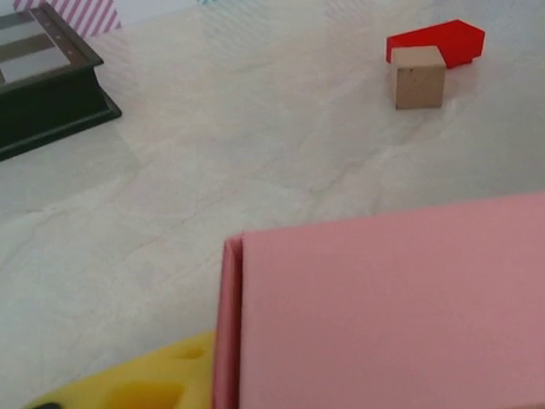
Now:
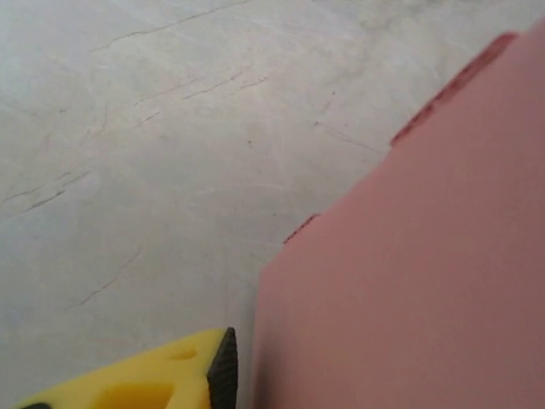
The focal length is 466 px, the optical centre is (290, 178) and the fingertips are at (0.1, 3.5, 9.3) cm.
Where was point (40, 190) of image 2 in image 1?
[74, 370]
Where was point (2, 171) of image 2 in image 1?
[54, 361]
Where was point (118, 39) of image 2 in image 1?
[131, 252]
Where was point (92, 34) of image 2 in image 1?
[115, 253]
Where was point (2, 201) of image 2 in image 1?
[52, 381]
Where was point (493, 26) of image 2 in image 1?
[426, 158]
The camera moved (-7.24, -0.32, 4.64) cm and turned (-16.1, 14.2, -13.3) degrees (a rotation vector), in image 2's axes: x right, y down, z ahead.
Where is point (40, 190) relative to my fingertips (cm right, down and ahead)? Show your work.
Same point in image 1: (74, 370)
Lens distortion: small
Without the rotation = (74, 370) rotated by (16.1, -14.2, 13.3) degrees = (-97, 176)
Disparity in x = -97 - 40 = -137 px
Pixels from centre = -97 - 290 = -387 px
Depth = (focal length * move right - pixels from centre * move ahead) / disparity = (466 * (-7.24) - (-387) * 4.64) / (-137) = (-3373.84 - (-1795.68)) / (-137) = -1578.16 / (-137) = 11.5 cm
Right of the camera = (x - centre x) * depth / focal length = (40 - 290) * 11.5 / 466 = -6.2 cm
Down from the camera = (y - centre y) * depth / focal length = (190 - 178) * 11.5 / 466 = 0.3 cm
Offset = (right, down, depth) - fingertips = (-6.2, 0.3, 11.5) - (0.1, 3.5, 9.3) = (-6.3, -3.2, 2.2) cm
Is that point where the fingertips would close? no
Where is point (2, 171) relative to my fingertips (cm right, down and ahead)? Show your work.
Same point in image 1: (54, 361)
Lens distortion: small
Without the rotation = (54, 361) rotated by (16.1, -14.2, 13.3) degrees = (-123, 162)
Disparity in x = -123 - 2 = -125 px
Pixels from centre = -123 - 290 = -413 px
Depth = (focal length * move right - pixels from centre * move ahead) / disparity = (466 * (-7.24) - (-413) * 4.64) / (-125) = (-3373.84 - (-1916.32)) / (-125) = -1457.52 / (-125) = 11.7 cm
Right of the camera = (x - centre x) * depth / focal length = (2 - 290) * 11.7 / 466 = -7.2 cm
Down from the camera = (y - centre y) * depth / focal length = (171 - 178) * 11.7 / 466 = -0.2 cm
Offset = (right, down, depth) - fingertips = (-7.2, -0.2, 11.7) - (0.1, 3.5, 9.3) = (-7.3, -3.7, 2.4) cm
Is that point where the fingertips would close? no
